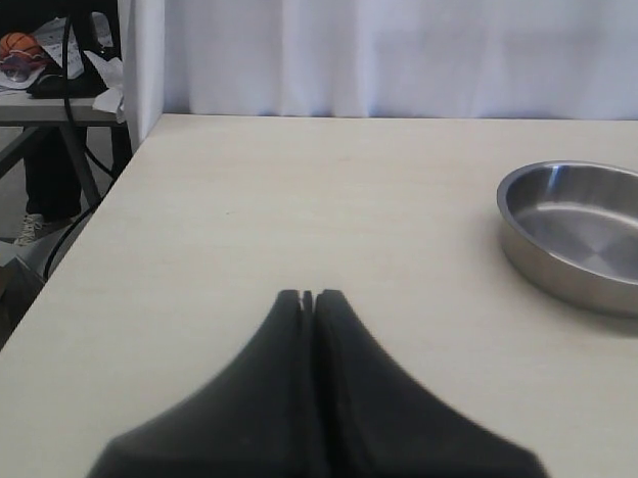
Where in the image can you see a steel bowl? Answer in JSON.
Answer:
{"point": [582, 233]}
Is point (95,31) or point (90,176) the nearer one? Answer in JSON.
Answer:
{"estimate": "point (95,31)"}
